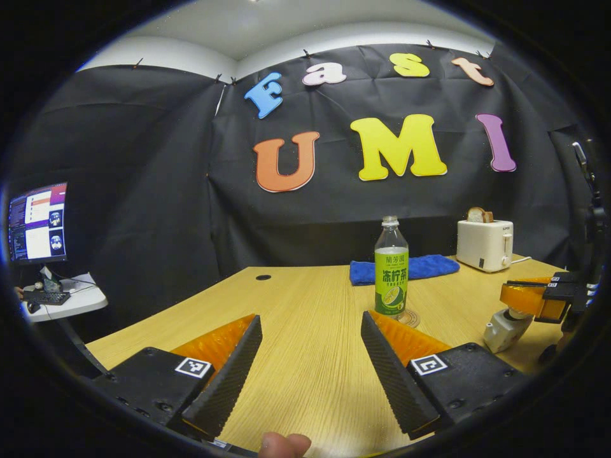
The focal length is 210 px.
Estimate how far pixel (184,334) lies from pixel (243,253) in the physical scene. 57.0 cm
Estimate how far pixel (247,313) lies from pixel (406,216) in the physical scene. 56.2 cm
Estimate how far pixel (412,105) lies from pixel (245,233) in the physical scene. 92.6 cm
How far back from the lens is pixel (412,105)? 58.5 cm
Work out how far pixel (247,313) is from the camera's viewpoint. 37.2 cm
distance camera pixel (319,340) 26.9 cm
